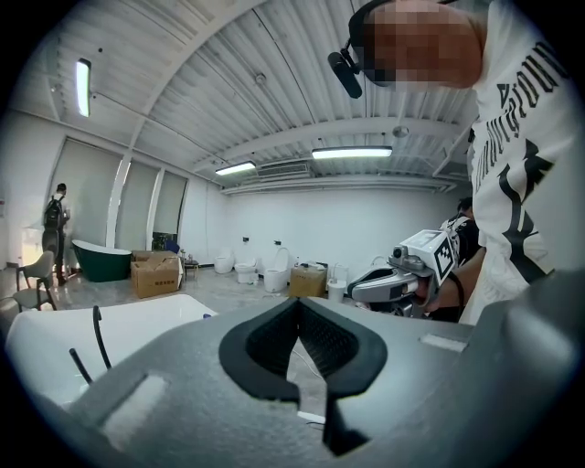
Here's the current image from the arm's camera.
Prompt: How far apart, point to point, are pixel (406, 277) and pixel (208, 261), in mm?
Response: 4905 millimetres

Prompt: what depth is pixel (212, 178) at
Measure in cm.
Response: 369.4 centimetres

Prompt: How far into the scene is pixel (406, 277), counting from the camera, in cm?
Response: 17.5 centimetres

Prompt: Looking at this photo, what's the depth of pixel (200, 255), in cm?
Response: 376.1 centimetres

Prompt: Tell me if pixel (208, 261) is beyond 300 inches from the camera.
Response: Nope

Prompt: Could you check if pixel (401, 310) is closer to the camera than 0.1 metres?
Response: Nope

